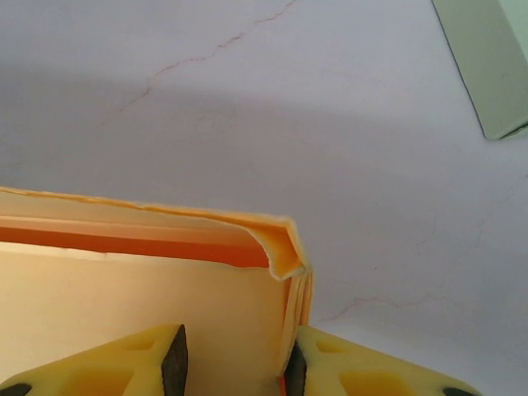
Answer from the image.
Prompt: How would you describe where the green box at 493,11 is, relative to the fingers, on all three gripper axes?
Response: right: 130 millimetres; up: 74 millimetres; forward: 149 millimetres

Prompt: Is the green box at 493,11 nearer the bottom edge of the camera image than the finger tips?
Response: no

